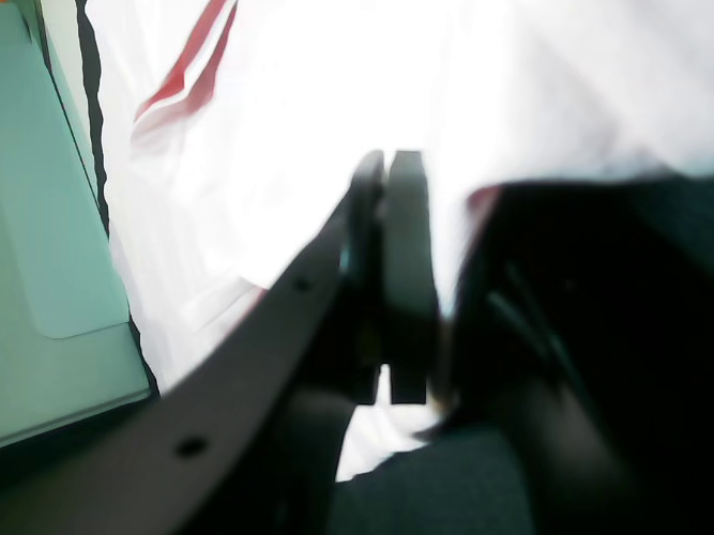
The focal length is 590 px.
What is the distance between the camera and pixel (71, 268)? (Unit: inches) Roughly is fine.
It's 30 in away.
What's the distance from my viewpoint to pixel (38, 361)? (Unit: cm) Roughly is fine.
The camera is 74 cm from pixel (38, 361).
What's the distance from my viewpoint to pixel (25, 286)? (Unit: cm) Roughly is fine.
I'd estimate 74 cm.
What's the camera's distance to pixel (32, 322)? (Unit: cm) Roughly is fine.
Close to 74 cm.
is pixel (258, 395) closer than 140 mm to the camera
Yes.
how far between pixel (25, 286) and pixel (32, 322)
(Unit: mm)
Around 44 mm.
